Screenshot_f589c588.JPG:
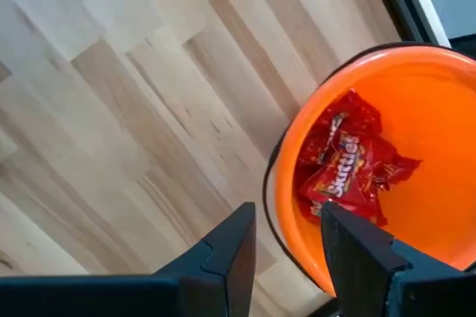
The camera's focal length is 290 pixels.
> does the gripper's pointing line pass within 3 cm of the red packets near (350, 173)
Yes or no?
No.
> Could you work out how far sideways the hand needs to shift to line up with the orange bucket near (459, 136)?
Right by 14.0 cm.
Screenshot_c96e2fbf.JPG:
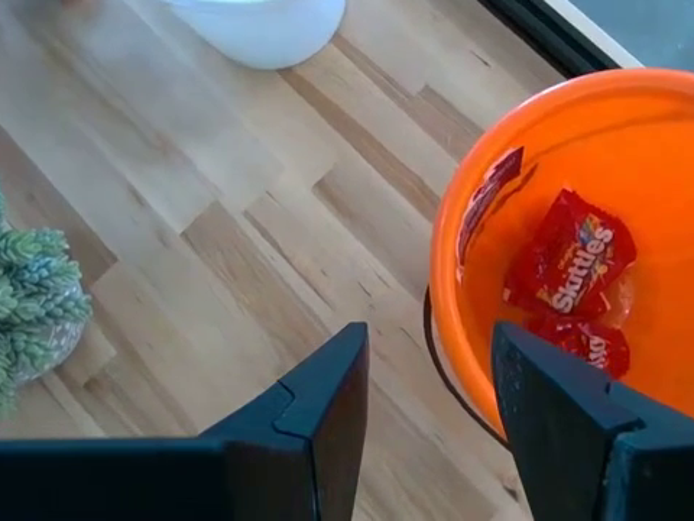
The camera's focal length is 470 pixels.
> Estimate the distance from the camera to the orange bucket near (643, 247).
28.8 cm.
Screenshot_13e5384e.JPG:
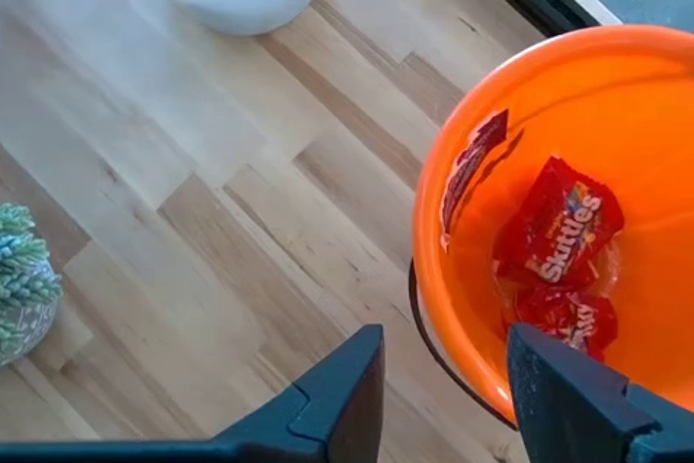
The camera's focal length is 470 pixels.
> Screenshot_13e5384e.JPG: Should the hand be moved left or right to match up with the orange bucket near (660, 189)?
Right.
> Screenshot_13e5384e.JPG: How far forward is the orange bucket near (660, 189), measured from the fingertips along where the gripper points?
16.1 cm.
